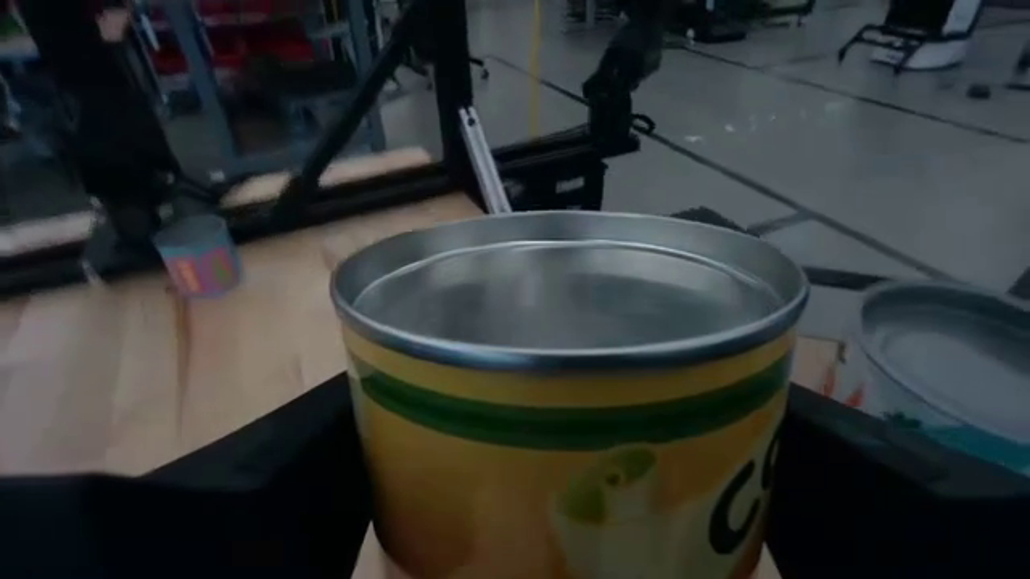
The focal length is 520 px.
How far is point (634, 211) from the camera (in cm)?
240.6
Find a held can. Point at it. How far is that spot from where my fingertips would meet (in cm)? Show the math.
Where the fingertips would meet: pixel (566, 385), depth ≈ 11.0 cm
Held can: pixel (572, 404), depth ≈ 6.0 cm
Forward = object depth - fingertip depth = 6.0 - 11.0 = -5.0 cm
Right of the fingertips ≈ -0.4 cm
Down from the fingertips ≈ -0.7 cm
Total distance = √(forward² + right² + down²) = √((-5.0)² + (-0.4)² + (-0.7)²) = 5.1 cm
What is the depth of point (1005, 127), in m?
3.12
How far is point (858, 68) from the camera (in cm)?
426.0
